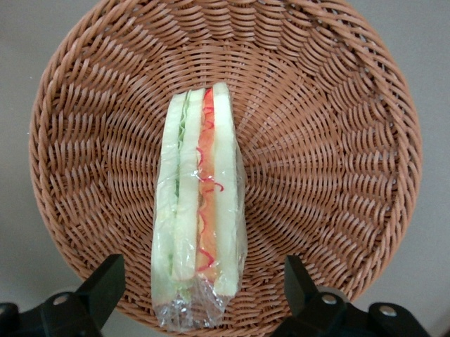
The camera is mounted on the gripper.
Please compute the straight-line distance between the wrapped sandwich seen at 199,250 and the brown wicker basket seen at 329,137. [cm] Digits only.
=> 15.0
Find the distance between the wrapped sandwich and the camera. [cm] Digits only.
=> 14.9
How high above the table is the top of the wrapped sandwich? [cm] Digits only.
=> 13.2
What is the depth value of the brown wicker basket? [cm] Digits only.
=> 23.1
